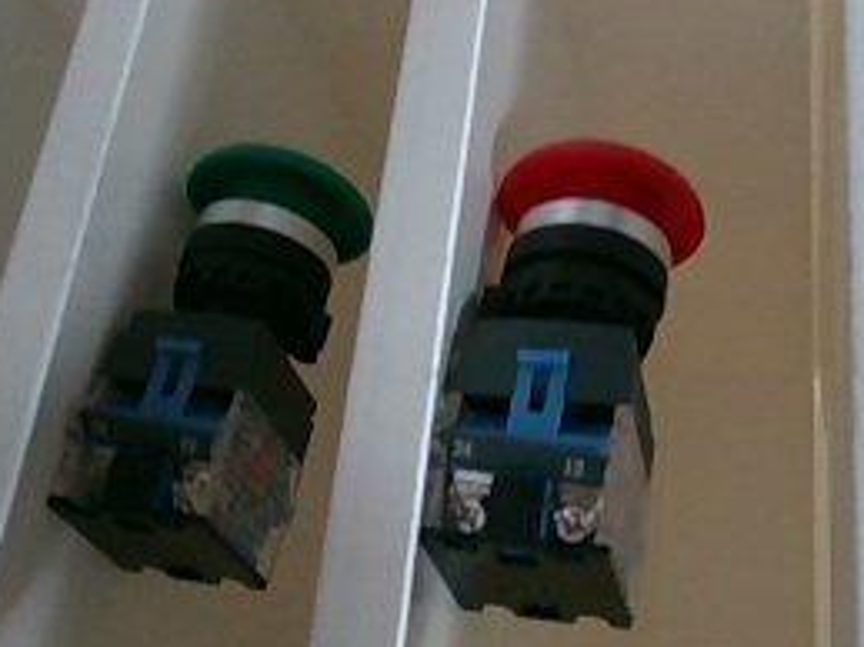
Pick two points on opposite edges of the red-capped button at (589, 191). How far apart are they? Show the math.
Actual span ≈ 3.5 cm
Edges: (506, 176), (703, 212)
Span in the image = √((703 − 506)² + (212 − 176)²) = 200 px
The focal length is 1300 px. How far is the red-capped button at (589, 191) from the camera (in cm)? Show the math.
Distance = focal length × actual span / span in the image = 1300 × 3.5 / 200 = 22.8 cm
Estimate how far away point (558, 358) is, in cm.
19.7
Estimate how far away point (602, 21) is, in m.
0.28
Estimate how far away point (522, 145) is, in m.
0.24
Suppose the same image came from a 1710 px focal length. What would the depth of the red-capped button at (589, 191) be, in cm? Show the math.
Distance = focal length × actual span / span in the image = 1710 × 3.5 / 200 = 29.9 cm
